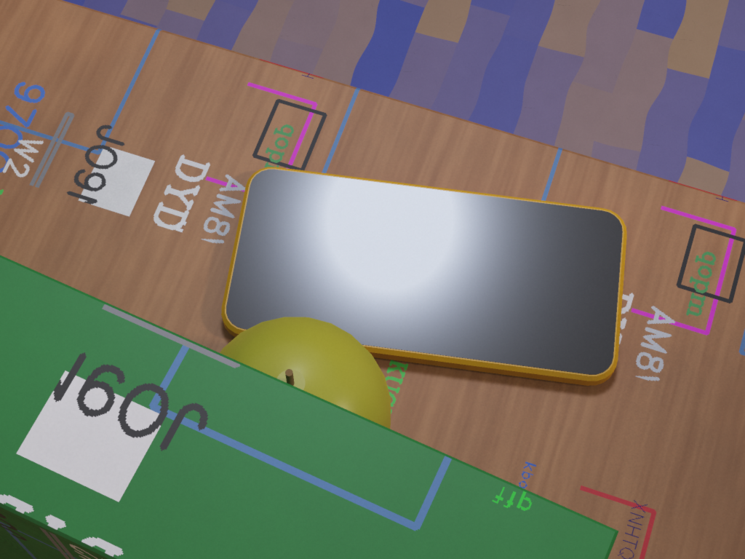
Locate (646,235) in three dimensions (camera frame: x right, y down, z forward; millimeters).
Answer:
(110, -18, 558)

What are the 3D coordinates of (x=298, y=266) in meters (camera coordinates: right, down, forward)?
(-0.029, -0.005, 0.542)

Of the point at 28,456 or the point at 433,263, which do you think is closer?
the point at 28,456

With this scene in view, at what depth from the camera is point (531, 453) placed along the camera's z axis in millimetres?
521

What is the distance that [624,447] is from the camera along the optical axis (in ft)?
1.712

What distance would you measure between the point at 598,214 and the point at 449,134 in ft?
0.233

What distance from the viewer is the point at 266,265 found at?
1.780ft

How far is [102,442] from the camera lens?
0.337 metres

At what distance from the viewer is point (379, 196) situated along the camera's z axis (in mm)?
555

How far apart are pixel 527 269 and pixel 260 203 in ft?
0.355

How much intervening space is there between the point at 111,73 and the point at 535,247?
0.193 meters

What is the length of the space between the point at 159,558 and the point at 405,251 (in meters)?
0.241

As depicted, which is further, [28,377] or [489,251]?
[489,251]

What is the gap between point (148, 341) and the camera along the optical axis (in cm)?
34.8

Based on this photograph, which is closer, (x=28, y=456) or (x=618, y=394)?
(x=28, y=456)

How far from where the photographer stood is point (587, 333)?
53.2cm

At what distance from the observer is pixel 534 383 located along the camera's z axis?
0.532 meters
